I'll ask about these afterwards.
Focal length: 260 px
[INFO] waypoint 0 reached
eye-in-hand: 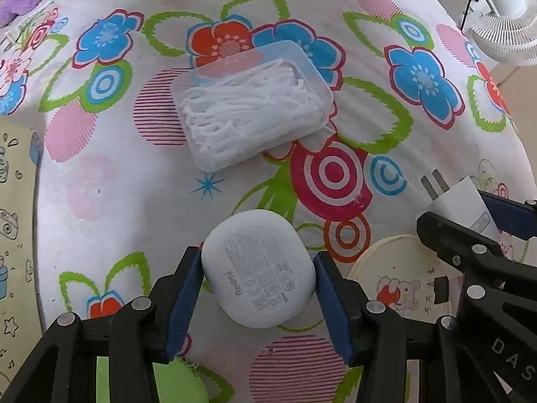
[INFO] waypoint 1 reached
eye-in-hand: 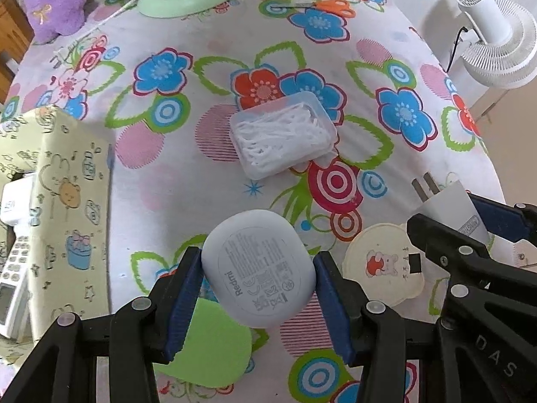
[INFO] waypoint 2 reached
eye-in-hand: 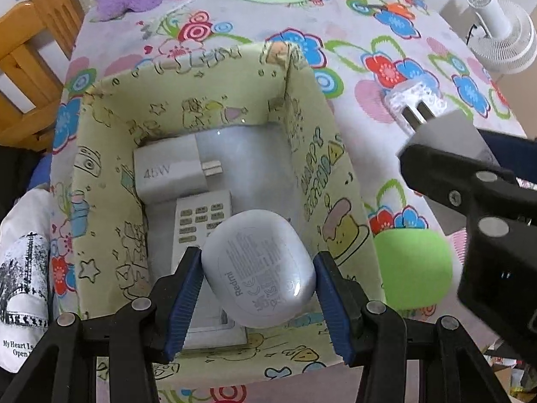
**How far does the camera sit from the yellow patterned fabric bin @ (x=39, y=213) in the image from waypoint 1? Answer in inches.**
That's 4.8 inches.

